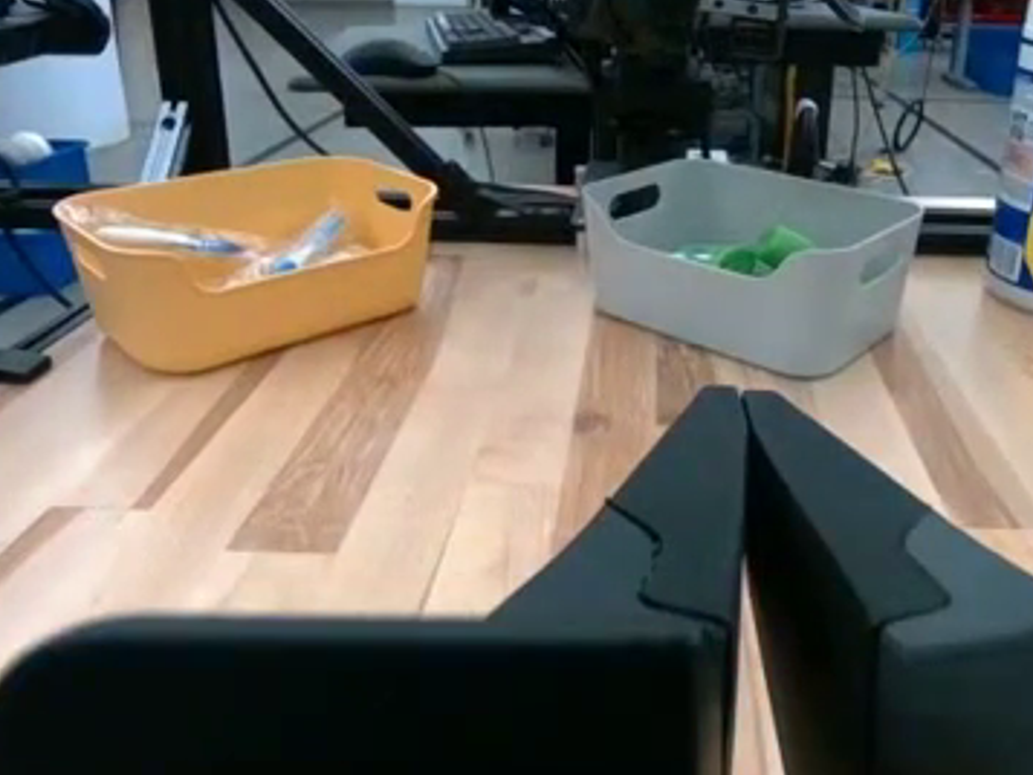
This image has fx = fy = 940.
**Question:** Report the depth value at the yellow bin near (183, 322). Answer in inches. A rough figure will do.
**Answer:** 20 in, roughly.

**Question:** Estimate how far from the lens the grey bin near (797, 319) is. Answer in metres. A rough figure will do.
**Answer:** I'd say 0.53 m.

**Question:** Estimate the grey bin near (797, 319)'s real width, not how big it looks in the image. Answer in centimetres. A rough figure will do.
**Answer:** 20 cm, roughly.

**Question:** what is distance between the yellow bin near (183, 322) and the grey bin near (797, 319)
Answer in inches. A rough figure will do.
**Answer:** Around 13 in.

